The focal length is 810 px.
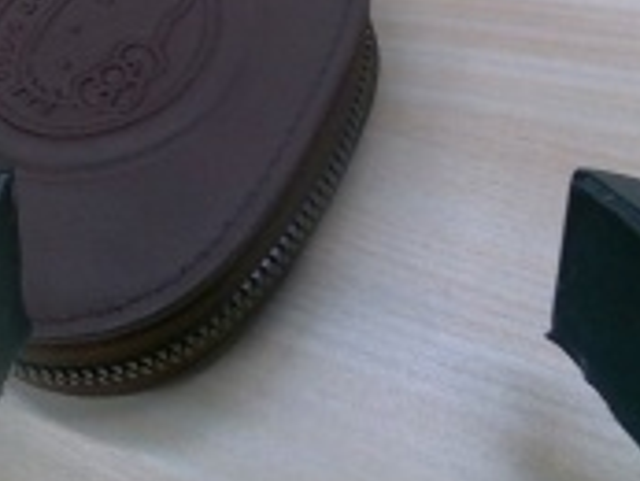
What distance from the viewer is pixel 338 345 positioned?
0.14m

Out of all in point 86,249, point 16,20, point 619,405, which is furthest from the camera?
point 16,20

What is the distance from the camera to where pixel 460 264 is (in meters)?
0.15

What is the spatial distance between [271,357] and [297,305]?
1.1cm

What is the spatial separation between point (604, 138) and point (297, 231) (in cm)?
6.1

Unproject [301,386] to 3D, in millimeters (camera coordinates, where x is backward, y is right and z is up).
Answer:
(-142, -4, -25)

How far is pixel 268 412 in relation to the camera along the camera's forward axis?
0.461ft

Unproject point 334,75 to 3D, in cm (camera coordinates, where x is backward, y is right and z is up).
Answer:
(-13.8, 0.2, 2.8)

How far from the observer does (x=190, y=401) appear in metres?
0.14

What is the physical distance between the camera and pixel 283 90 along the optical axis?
0.14m

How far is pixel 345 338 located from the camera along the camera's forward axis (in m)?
0.14

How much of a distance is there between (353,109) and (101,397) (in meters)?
0.07

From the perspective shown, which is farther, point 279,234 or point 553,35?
point 553,35

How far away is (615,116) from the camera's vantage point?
157 millimetres

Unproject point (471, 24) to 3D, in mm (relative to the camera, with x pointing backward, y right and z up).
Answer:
(-170, 31, 45)

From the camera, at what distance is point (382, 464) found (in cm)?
13.5

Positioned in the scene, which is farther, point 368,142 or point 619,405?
point 368,142

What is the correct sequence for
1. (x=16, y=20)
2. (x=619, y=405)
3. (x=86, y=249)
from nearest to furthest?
(x=619, y=405)
(x=86, y=249)
(x=16, y=20)

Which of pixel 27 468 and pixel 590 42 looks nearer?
pixel 27 468

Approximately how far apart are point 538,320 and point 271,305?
0.05 meters

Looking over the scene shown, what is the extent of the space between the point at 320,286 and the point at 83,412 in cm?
4.8

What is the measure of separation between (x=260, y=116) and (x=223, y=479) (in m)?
0.06

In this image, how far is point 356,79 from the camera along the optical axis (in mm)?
146
